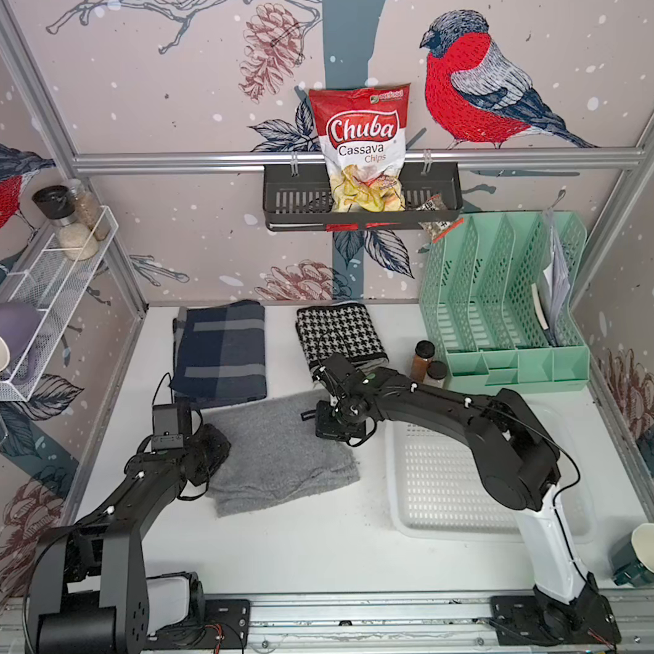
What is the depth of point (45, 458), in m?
0.894
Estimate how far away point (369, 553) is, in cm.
82.7
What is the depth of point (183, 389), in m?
1.040
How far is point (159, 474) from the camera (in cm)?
59.8
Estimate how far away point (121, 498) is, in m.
0.526
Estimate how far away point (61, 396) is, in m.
0.947
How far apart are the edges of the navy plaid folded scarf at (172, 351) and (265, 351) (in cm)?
23.2
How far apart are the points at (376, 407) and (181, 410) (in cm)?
32.1
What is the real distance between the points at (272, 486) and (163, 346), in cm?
49.8
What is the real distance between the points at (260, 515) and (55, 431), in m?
0.457
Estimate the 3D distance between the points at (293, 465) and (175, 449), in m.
0.255
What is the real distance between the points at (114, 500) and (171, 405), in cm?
21.8
